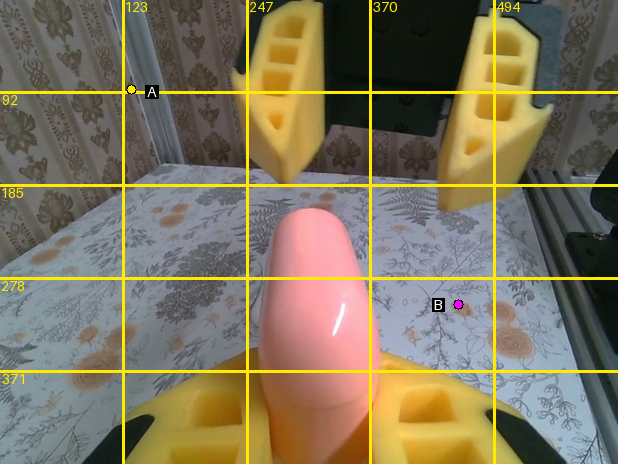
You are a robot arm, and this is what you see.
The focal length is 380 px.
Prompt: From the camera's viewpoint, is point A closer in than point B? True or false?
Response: false

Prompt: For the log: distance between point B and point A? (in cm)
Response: 71.9

